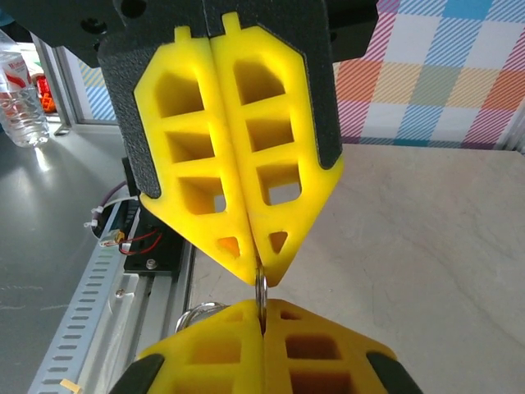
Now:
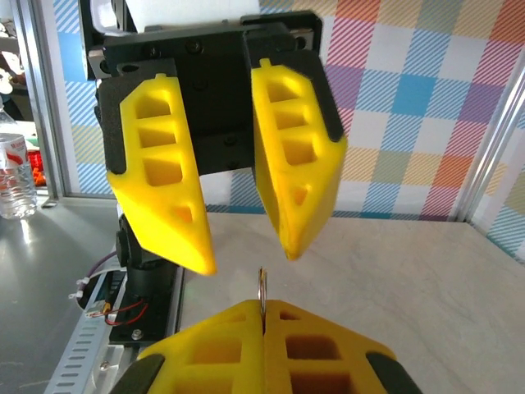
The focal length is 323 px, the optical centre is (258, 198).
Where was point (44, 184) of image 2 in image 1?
[55, 110]
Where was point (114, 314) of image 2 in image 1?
[128, 244]
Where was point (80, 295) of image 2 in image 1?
[95, 223]
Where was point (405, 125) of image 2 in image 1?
[458, 32]
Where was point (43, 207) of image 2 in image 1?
[55, 134]
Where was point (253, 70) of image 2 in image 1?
moved
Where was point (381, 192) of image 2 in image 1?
[420, 116]
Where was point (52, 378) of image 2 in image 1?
[71, 303]
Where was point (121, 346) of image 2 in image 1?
[136, 275]
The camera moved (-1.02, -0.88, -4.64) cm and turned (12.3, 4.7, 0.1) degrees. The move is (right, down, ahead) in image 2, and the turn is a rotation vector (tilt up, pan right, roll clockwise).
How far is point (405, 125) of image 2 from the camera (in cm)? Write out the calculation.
Match in image 1: (458, 32)
Lens distortion: small
Corrected for the turn = (458, 32) rotated by (-12.3, -4.7, -0.1) degrees = (409, 117)
Parallax in y = 117 - 125 = -8 px, too small to triangulate
Estimated depth ≈ 75.7 cm
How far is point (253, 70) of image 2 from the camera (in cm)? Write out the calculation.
Match in image 1: it moved, so can't triangulate
Estimated depth ≈ 11.4 cm
